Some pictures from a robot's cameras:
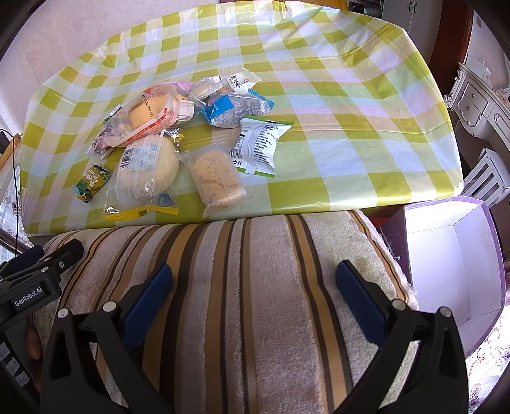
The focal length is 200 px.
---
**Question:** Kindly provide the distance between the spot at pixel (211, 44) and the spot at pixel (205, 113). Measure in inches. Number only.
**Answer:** 15.2

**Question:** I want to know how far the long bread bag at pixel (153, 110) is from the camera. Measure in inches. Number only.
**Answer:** 6.4

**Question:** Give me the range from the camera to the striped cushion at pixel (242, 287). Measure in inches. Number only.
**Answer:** 4.1

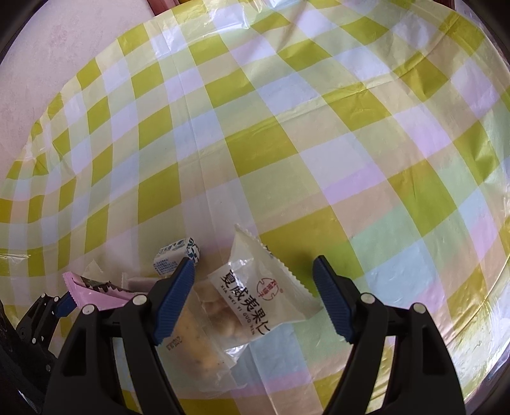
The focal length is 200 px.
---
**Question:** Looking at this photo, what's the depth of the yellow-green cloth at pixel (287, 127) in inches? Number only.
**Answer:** 6.9

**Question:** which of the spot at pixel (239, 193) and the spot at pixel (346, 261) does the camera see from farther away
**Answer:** spot at pixel (239, 193)

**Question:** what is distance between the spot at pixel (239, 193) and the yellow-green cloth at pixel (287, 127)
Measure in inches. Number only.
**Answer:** 3.2

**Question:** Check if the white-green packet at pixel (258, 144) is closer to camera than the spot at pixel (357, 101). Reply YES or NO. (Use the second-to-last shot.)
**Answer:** YES.

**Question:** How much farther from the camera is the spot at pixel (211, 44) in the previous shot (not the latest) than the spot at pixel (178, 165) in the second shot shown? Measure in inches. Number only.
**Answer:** 7.9

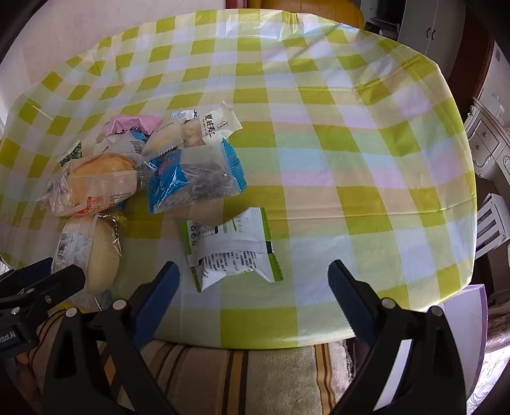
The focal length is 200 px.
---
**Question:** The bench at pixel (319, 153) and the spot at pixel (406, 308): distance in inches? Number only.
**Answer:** 7.6

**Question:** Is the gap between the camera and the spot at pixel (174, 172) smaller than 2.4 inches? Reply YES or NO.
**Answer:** NO.

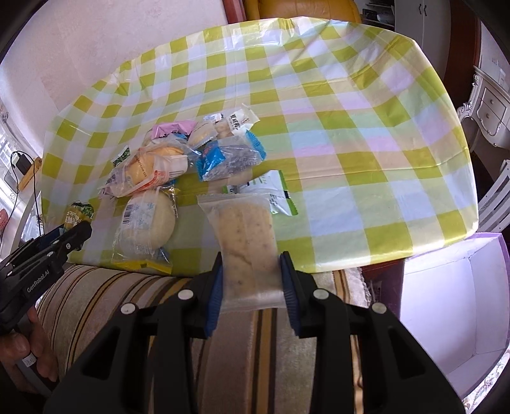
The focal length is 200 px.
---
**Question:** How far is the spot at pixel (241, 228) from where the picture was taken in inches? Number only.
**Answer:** 5.0

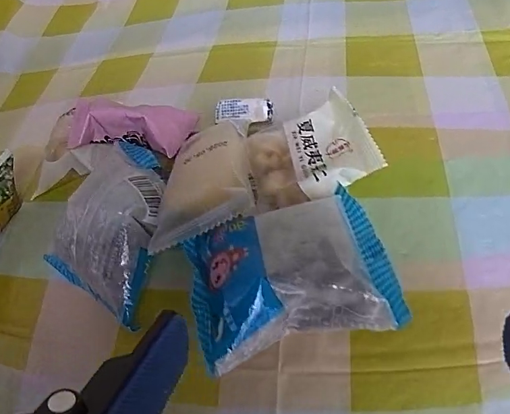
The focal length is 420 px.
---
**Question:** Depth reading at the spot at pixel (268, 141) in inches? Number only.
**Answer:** 8.9

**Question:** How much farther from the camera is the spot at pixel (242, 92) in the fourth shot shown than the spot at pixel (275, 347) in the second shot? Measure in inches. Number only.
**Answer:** 10.9

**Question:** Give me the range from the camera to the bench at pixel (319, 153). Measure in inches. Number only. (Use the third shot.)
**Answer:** 8.5

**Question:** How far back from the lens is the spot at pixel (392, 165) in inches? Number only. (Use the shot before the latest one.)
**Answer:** 8.3

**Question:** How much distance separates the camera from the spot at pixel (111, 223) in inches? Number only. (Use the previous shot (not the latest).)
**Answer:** 9.8

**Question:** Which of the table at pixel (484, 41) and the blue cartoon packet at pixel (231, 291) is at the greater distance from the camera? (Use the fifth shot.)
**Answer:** table

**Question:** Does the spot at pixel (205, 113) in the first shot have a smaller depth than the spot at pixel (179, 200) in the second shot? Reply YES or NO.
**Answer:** NO.

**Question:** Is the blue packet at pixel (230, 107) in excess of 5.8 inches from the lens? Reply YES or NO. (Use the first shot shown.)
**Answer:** YES.

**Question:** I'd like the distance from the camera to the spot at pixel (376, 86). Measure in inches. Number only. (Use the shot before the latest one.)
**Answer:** 10.5

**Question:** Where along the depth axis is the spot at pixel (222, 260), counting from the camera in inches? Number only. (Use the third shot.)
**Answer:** 5.0

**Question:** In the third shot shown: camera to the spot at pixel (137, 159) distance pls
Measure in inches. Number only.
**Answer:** 5.8

